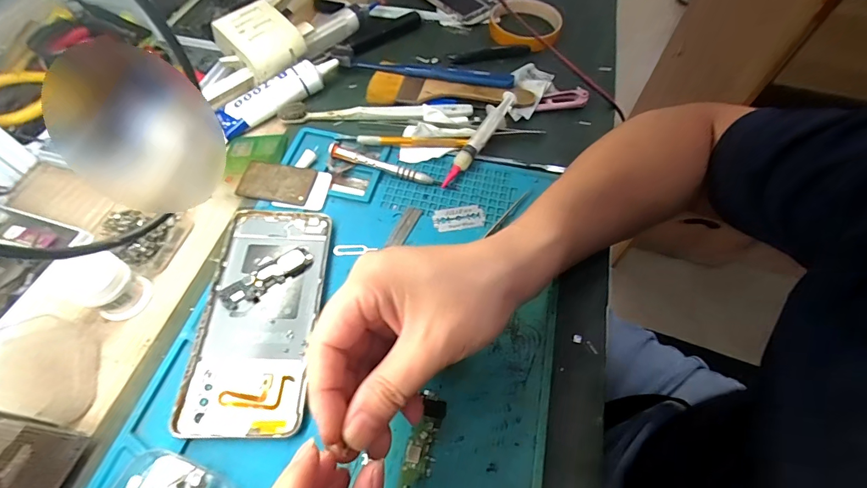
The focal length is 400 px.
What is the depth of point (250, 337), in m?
0.27
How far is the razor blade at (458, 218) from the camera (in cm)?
32.7
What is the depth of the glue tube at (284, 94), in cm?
38.5
